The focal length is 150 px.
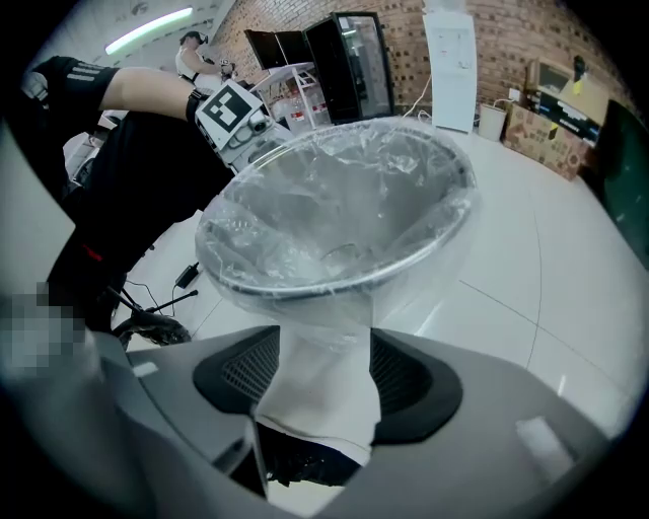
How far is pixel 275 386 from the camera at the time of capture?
277 millimetres

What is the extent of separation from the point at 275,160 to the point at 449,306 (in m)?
0.433

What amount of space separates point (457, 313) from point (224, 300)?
0.660 meters

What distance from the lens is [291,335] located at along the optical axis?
340mm

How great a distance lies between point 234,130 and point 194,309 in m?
0.639

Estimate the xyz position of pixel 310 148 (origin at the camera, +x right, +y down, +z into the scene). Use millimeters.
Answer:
(-22, -161, 204)

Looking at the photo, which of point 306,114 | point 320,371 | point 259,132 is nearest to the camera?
point 259,132

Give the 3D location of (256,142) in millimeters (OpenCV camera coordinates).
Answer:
(-109, -177, 198)

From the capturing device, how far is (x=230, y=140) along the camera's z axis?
0.570 ft

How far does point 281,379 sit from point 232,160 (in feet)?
1.461

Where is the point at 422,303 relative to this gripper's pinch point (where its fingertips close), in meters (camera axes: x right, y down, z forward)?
(0.219, 0.054, 0.186)

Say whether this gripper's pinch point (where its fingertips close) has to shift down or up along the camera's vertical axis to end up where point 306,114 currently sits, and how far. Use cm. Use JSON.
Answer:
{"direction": "up", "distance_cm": 164.9}

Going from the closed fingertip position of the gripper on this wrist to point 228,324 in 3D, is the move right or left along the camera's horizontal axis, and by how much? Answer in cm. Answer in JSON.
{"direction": "left", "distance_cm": 28.9}

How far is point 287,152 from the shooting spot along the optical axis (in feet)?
0.672

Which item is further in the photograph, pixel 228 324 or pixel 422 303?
pixel 228 324

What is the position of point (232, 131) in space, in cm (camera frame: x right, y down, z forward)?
(-12.8, -17.1, 15.8)

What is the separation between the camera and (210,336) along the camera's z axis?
0.394m

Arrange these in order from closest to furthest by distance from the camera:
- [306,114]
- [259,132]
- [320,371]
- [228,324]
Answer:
1. [259,132]
2. [320,371]
3. [228,324]
4. [306,114]

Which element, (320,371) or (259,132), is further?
(320,371)

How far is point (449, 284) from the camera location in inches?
11.48

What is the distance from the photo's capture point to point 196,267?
0.582 meters

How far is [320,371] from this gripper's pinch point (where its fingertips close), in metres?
0.259

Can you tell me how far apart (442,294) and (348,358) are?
24.8cm

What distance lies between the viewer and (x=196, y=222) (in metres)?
0.944

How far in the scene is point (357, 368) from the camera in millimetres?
263

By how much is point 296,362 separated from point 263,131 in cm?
45.1
